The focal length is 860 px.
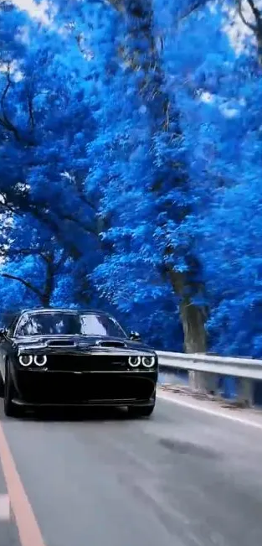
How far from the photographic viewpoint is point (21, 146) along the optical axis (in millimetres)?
32390

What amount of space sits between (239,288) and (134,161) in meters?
5.39

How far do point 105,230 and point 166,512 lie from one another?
1000 inches

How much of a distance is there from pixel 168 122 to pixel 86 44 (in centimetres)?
1011

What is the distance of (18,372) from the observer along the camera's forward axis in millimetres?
10243

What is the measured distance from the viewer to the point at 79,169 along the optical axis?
31.6 m

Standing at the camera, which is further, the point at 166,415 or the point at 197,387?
the point at 197,387

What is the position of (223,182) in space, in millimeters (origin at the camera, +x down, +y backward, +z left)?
(-2187, -20827, -2248)

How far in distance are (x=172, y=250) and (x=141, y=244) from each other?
212 centimetres

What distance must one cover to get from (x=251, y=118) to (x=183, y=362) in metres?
7.16

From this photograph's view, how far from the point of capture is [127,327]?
2890cm

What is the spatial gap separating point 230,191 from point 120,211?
6151 millimetres

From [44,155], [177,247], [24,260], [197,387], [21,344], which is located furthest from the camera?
[24,260]

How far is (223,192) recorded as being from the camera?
19821 millimetres

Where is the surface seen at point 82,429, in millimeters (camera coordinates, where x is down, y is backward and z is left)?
(1816, -10128, 567)

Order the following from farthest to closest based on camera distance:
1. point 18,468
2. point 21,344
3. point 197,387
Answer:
1. point 197,387
2. point 21,344
3. point 18,468

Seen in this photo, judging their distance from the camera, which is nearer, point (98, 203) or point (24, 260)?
point (98, 203)

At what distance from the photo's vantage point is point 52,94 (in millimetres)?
32831

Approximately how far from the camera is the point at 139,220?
73.3 feet

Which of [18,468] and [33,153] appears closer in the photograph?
[18,468]

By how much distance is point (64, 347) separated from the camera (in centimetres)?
1039

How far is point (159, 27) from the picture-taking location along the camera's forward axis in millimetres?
21925

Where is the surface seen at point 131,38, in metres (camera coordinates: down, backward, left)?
(-5.94, -21.68, -0.02)
